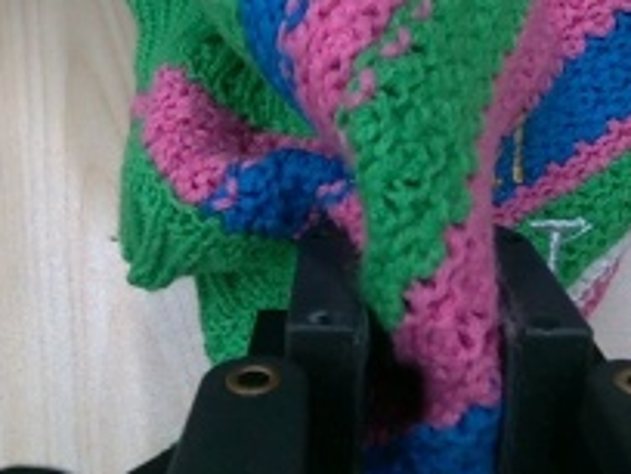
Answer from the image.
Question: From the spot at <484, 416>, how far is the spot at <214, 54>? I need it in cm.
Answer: around 7.5 cm

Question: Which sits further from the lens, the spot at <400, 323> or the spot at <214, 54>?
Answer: the spot at <214, 54>

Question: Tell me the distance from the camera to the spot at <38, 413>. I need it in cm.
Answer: around 17.2 cm

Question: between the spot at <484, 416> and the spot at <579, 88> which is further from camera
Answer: the spot at <579, 88>

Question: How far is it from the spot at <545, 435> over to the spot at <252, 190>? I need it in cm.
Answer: around 5.0 cm

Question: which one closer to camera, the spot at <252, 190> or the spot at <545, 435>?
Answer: the spot at <545, 435>

